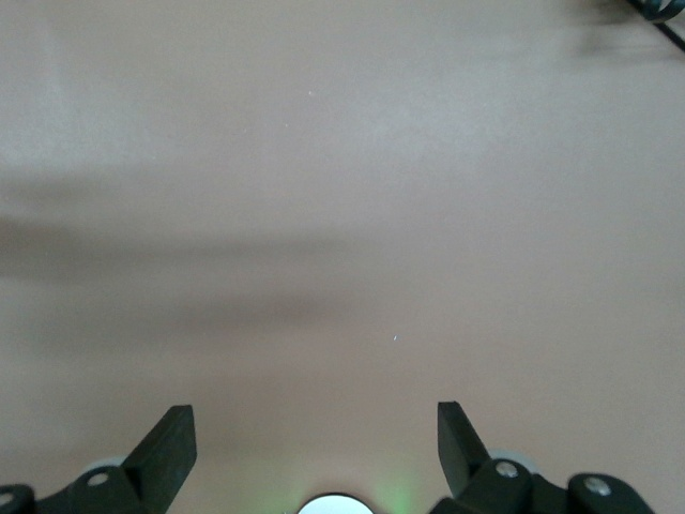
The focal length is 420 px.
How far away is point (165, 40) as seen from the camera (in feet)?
1.844

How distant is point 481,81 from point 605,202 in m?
0.245

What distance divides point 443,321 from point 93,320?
0.552 meters

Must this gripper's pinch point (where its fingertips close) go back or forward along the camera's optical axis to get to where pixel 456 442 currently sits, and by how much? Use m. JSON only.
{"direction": "back", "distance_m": 0.042}

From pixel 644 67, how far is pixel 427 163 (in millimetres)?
305

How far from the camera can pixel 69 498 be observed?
9.8 centimetres

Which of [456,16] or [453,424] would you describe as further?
[456,16]

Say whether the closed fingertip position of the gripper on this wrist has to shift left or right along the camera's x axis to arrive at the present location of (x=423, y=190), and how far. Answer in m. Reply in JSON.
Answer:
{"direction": "right", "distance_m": 0.122}

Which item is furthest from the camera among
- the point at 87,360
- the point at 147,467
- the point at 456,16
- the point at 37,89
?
the point at 87,360

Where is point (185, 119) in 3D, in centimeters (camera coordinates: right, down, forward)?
(-22.6, -19.7, 58.3)

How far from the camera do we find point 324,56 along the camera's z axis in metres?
0.557

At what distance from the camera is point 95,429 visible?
2.293ft

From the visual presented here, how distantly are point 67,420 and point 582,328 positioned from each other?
2.792 feet

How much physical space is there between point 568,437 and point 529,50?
0.587 meters

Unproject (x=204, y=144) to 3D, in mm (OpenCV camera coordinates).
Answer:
(-200, -164, 589)

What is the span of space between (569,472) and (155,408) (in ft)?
2.271

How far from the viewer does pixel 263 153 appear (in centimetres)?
58.8

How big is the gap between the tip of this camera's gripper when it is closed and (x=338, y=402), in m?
0.531

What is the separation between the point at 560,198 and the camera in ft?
1.909

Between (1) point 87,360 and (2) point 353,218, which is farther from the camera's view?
(1) point 87,360

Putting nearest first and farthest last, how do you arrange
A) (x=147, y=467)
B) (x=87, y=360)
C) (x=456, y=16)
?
(x=147, y=467) < (x=456, y=16) < (x=87, y=360)

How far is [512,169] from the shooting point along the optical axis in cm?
57.7

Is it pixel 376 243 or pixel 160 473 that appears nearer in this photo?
pixel 160 473

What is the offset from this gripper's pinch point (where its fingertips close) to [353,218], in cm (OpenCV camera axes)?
(2.3, -11.7, 43.9)

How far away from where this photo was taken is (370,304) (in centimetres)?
62.9

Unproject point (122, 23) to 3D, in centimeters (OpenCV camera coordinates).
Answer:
(-30.4, -32.2, 56.0)

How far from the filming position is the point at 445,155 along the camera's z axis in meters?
0.577
